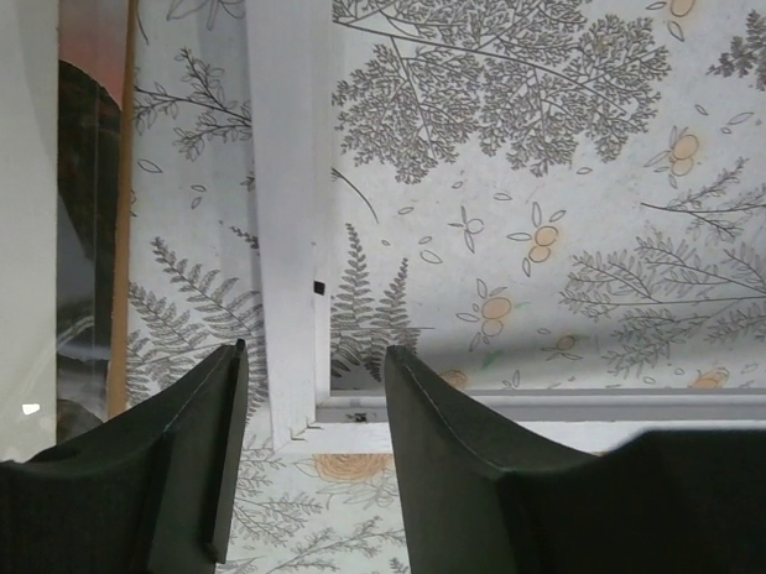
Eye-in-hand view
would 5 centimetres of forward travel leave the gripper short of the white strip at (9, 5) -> Yes.
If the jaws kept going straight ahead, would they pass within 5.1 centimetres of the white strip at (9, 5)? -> No.
